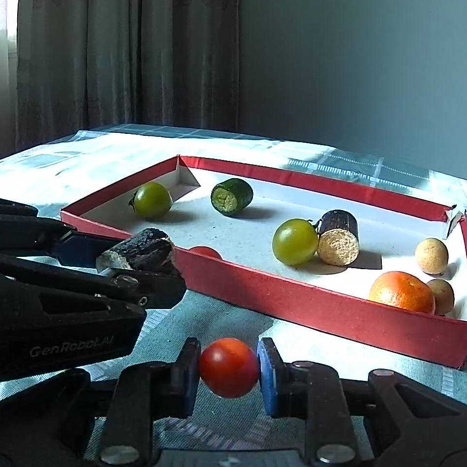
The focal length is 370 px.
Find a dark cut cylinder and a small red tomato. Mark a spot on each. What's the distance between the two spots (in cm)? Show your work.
Dark cut cylinder: at (337, 227), depth ≈ 27.1 cm
Small red tomato: at (228, 362), depth ≈ 12.1 cm
Offset across the image ≈ 10.2 cm
Depth offset = 27.1 − 12.1 = 15.0 cm
Distance = √(offset across the image² + depth offset²) = √(10.2² + 15.0²) = 18.1 cm
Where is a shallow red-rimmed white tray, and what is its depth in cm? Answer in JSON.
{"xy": [318, 295], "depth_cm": 20.3}
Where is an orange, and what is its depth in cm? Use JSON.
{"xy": [397, 289], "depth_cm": 20.4}
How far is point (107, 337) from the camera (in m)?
0.116
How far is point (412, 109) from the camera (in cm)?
96.2
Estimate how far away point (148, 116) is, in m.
1.098
